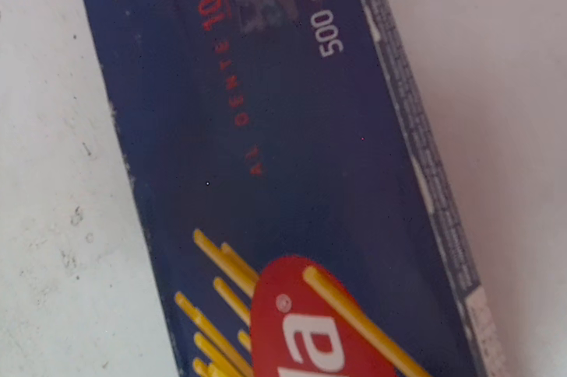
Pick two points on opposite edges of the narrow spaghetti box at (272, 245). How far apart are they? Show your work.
Actual span ≈ 7.3 cm
Edge pixels: (155, 279), (450, 196)
Apparent span = sqrt((450 - 155)^2 + (279 - 196)^2) = 306 px
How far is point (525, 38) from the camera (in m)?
0.13
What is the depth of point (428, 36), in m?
0.14
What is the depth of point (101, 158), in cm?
17.5
